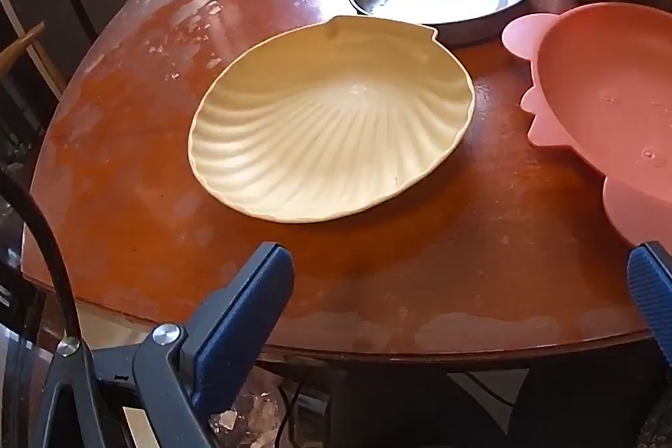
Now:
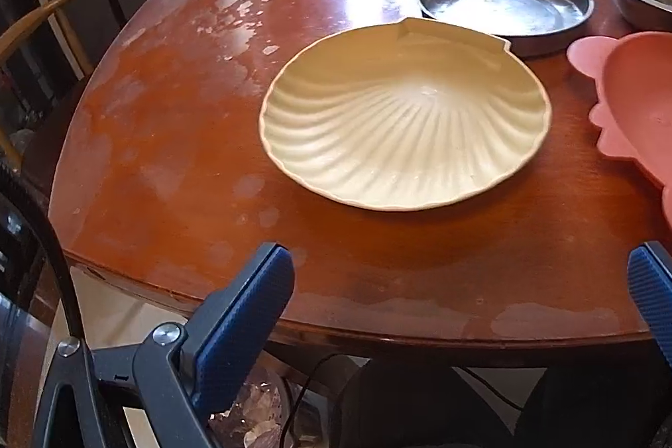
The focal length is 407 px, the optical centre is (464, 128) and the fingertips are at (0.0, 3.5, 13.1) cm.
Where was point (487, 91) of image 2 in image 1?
[417, 85]
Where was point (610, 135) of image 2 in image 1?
[542, 122]
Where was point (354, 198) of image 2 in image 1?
[271, 211]
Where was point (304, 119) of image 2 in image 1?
[232, 132]
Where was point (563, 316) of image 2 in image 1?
[495, 326]
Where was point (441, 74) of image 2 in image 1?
[371, 71]
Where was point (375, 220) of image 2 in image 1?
[296, 232]
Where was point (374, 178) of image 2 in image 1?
[298, 188]
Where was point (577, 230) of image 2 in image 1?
[513, 230]
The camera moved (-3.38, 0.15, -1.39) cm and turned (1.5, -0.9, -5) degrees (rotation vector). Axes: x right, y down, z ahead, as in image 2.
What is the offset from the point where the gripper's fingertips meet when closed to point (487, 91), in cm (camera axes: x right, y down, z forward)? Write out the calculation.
Match in image 1: (417, 85)
Lens distortion: small
With the camera's turn undone = (417, 85) rotated by (-1.5, 0.9, 5) degrees = (427, 92)
Parallax in x = 427 − 487 = -60 px
Pixels from centre = 427 − 464 = -37 px
Depth = (focal length × move right − pixels from centre × move ahead) ÷ parallax = (407 × (-3.38) − (-37) × (-1.39)) ÷ (-60) = (-1375.66 − 51.43) ÷ (-60) = -1427.09 ÷ (-60) = 23.8 cm
Right of the camera = (x − centre x) × depth ÷ focal length = (487 − 464) × 23.8 ÷ 407 = 1.3 cm
Down from the camera = (y − centre y) × depth ÷ focal length = (91 − 128) × 23.8 ÷ 407 = -2.2 cm
From the fingertips = (right, down, depth) − fingertips = (1.3, -2.2, 23.8) − (0.0, 3.5, 13.1) = (1.3, -5.7, 10.7) cm
If I closed now, would that point be between the fingertips? no
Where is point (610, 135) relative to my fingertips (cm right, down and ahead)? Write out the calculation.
Match in image 1: (542, 122)
Lens distortion: too large to triangulate
Estimated depth ≈ 18.5 cm
Right of the camera ≈ 6.9 cm
Down from the camera ≈ 0.3 cm
From the fingertips = (right, down, depth) − fingertips = (6.9, 0.3, 18.5) − (0.0, 3.5, 13.1) = (6.9, -3.2, 5.4) cm
If I closed now, would that point be between the fingertips? no
